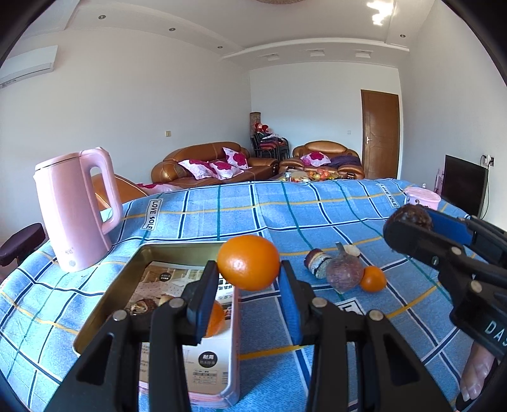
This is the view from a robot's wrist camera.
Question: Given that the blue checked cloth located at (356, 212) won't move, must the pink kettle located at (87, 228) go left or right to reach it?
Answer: right

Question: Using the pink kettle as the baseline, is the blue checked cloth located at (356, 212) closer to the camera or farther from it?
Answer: farther

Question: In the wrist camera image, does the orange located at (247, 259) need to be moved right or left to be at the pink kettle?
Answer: left

